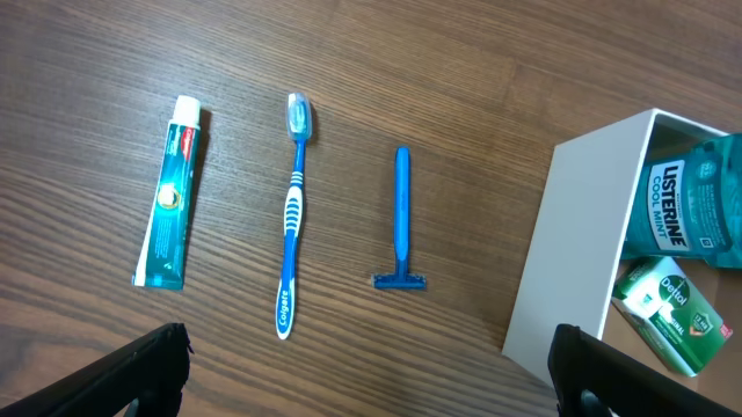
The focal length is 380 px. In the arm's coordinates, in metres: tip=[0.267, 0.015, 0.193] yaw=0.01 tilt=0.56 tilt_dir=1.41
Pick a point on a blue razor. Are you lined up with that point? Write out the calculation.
Blue razor: at (400, 279)
Going straight down, the gripper lands at: (343, 275)
Gap right in the picture ~ 0.045 m
Gap up in the picture ~ -0.002 m
Picture right, in the arm's axes = (cos(yaw), sin(yaw)) = (cos(0.01), sin(0.01)) = (1.000, 0.010)
Picture up, in the arm's axes = (-sin(yaw), cos(yaw)) = (-0.010, 1.000)
Move = gap right * picture right + gap up * picture up = 0.045 * (1.000, 0.010) + (-0.002) * (-0.010, 1.000) = (0.045, -0.002) m
Goal = tip + move = (0.267, 0.015) + (0.045, -0.002) = (0.312, 0.013) m
Length of the move = sqrt(0.045**2 + (-0.002)**2) = 0.045 m
Lined up (within 0.02 m)? 0.045 >= 0.02, so no
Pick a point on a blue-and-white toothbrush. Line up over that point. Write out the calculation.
Blue-and-white toothbrush: at (297, 108)
Going straight down, the gripper lands at: (343, 275)
Gap right in the picture ~ -0.038 m
Gap up in the picture ~ 0.127 m
Picture right, in the arm's axes = (cos(yaw), sin(yaw)) = (cos(0.01), sin(0.01)) = (1.000, 0.010)
Picture up, in the arm's axes = (-sin(yaw), cos(yaw)) = (-0.010, 1.000)
Move = gap right * picture right + gap up * picture up = -0.038 * (1.000, 0.010) + 0.127 * (-0.010, 1.000) = (-0.039, 0.127) m
Goal = tip + move = (0.267, 0.015) + (-0.039, 0.127) = (0.228, 0.142) m
Length of the move = sqrt((-0.039)**2 + 0.127**2) = 0.133 m
Lined up to begin with (within 0.02 m)? 0.133 >= 0.02, so no
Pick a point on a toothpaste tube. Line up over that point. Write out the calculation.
Toothpaste tube: at (158, 273)
Going straight down, the gripper lands at: (343, 275)
Gap right in the picture ~ -0.138 m
Gap up in the picture ~ 0.001 m
Picture right, in the arm's axes = (cos(yaw), sin(yaw)) = (cos(0.01), sin(0.01)) = (1.000, 0.010)
Picture up, in the arm's axes = (-sin(yaw), cos(yaw)) = (-0.010, 1.000)
Move = gap right * picture right + gap up * picture up = -0.138 * (1.000, 0.010) + 0.001 * (-0.010, 1.000) = (-0.138, 0.000) m
Goal = tip + move = (0.267, 0.015) + (-0.138, 0.000) = (0.129, 0.015) m
Length of the move = sqrt((-0.138)**2 + 0.000**2) = 0.138 m
Lined up to begin with (within 0.02 m)? 0.138 >= 0.02, so no
